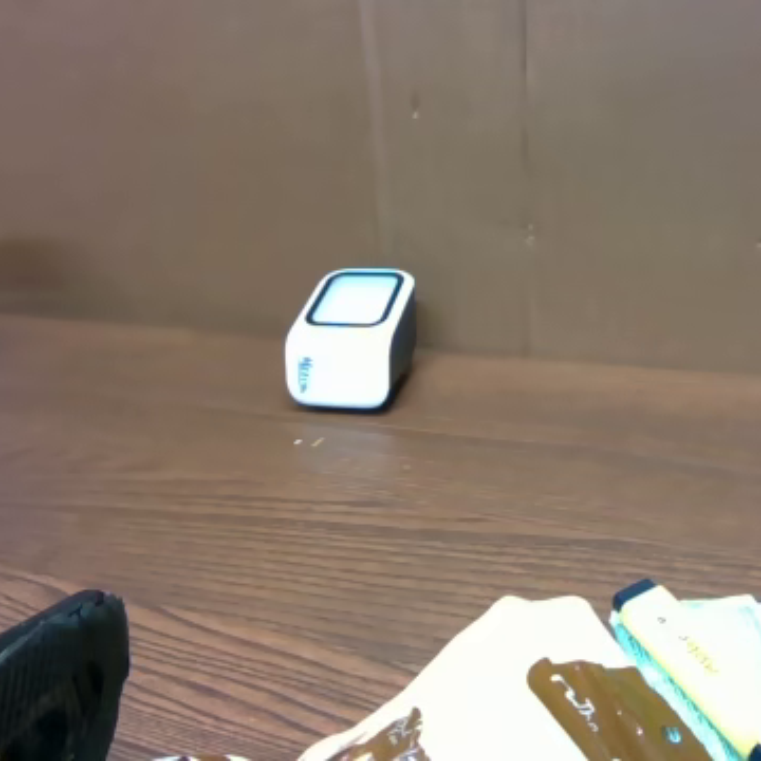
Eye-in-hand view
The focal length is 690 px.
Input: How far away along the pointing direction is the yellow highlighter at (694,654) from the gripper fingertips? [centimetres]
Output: About 14 centimetres.
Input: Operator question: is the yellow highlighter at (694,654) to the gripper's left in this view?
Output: no
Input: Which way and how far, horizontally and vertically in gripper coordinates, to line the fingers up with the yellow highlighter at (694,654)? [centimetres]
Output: 9 centimetres to the right; 15 centimetres down.
